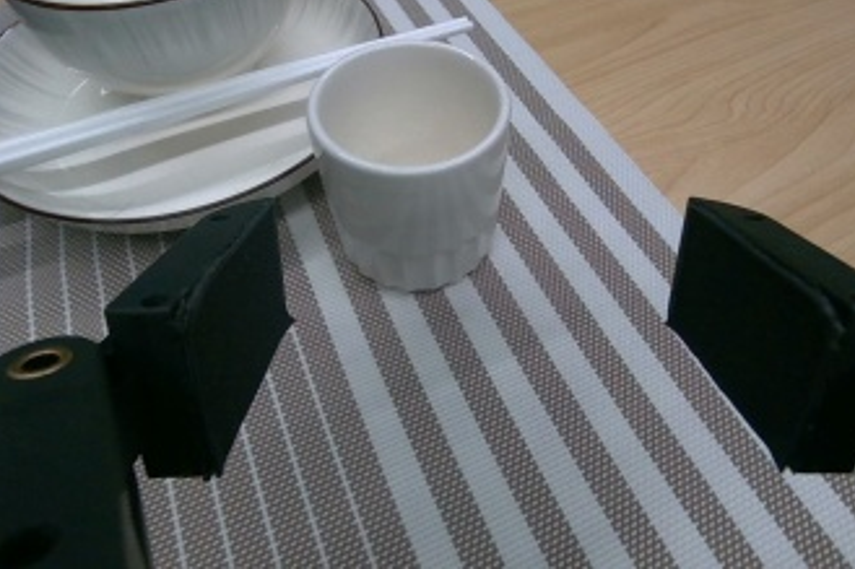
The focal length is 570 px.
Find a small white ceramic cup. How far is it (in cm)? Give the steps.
Location: (409, 107)
Edges: (408, 42), (408, 289)
Apparent span = 289 - 42 = 247 px
True span ≈ 8.7 cm
Distance = focal length · true span / apparent span = 570 · 8.7 / 247 = 20.1 cm
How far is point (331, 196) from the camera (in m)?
0.185
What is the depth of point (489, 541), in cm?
16.7
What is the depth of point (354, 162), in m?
0.161
